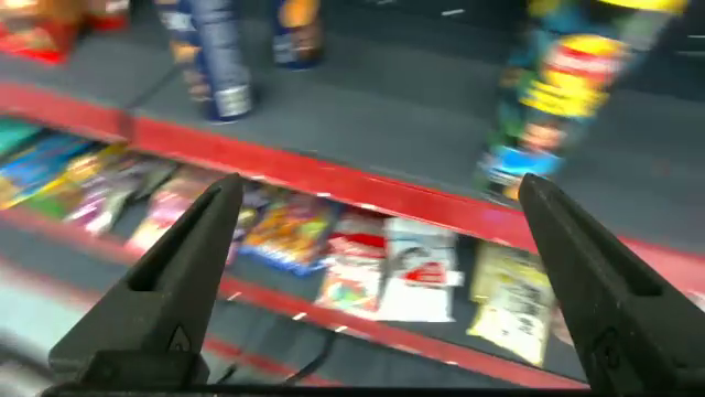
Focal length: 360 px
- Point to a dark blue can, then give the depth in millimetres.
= 215,55, 369 mm
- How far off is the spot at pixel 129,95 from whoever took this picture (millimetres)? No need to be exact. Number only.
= 485
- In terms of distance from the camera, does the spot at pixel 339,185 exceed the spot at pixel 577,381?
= no
